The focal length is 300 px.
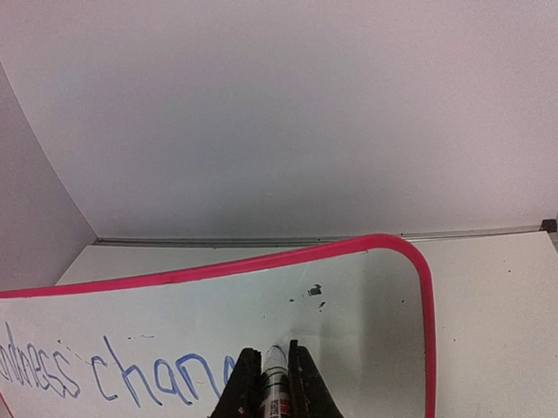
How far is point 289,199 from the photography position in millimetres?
530

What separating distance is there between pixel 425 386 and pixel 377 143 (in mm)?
351

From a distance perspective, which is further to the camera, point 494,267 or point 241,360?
point 494,267

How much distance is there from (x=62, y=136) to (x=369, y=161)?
691 millimetres

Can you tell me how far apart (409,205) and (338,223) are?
131mm

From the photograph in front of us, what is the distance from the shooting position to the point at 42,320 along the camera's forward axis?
17.9 cm

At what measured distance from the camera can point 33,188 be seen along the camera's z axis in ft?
2.09

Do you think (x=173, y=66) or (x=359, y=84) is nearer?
(x=359, y=84)

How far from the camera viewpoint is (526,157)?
1.117ft

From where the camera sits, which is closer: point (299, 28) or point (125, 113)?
point (299, 28)

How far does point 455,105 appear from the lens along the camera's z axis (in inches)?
13.40

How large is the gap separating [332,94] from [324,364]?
1.140 ft

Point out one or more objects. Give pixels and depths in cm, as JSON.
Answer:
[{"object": "board", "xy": [367, 322], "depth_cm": 13.9}, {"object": "marker", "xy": [277, 388], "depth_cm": 6.8}]

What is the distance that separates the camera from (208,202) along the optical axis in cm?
59.3

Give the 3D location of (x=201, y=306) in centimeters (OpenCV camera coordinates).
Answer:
(-3.8, 5.2, 15.4)

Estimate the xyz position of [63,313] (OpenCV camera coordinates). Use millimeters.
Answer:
(-152, 75, 173)

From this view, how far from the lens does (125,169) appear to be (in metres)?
0.61

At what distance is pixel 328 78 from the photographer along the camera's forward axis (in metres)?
0.37
